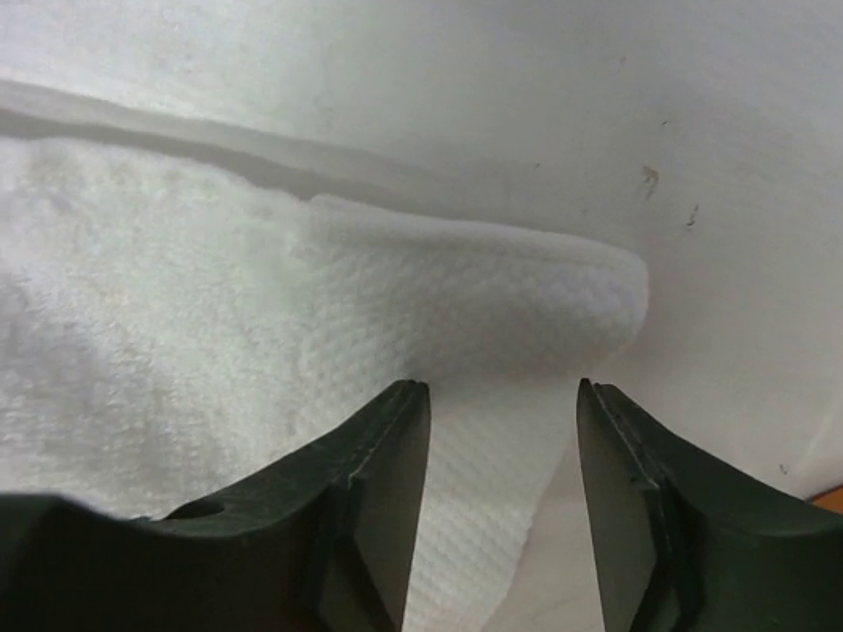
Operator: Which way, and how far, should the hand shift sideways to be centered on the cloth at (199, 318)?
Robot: left by 0.063 metres
